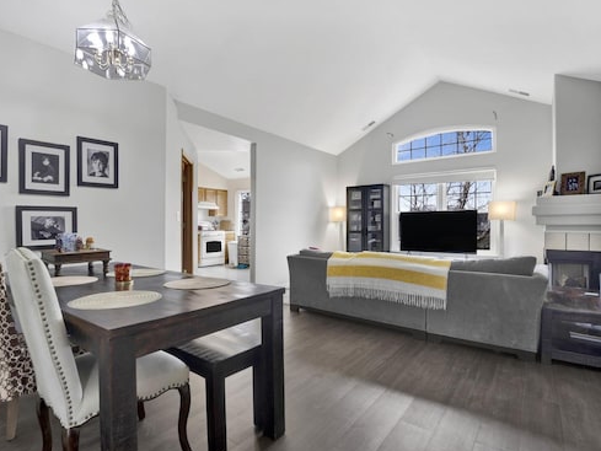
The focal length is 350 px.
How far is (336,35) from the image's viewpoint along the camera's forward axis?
3.80 meters

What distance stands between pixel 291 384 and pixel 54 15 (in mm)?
3175

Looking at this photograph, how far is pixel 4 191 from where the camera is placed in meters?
2.53

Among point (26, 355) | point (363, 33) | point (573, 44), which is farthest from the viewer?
point (363, 33)

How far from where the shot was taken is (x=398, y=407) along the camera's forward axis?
208cm

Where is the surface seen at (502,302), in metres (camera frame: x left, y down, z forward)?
(-1.60, 0.62, 2.82)

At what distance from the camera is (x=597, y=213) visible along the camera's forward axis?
3.46m

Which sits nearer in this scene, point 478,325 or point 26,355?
point 26,355

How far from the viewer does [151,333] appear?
1219mm

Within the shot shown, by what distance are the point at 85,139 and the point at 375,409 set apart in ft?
10.3

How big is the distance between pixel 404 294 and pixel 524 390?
1097 millimetres

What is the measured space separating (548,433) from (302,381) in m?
1.39

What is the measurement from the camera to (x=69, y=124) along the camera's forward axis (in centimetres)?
288

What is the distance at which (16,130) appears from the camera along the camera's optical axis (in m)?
2.57

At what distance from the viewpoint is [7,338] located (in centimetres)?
152

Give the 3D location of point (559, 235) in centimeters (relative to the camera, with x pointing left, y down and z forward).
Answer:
(-281, 11, 388)

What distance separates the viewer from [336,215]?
6.92m

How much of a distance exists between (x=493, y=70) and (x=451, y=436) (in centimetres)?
446

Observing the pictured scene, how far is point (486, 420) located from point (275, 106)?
420 centimetres

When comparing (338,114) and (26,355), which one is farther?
(338,114)

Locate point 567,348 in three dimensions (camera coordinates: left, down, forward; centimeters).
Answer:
(-206, 96, 276)

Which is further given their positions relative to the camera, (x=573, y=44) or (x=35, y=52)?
(x=573, y=44)

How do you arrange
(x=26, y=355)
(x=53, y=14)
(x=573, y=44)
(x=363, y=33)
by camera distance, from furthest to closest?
1. (x=363, y=33)
2. (x=573, y=44)
3. (x=53, y=14)
4. (x=26, y=355)
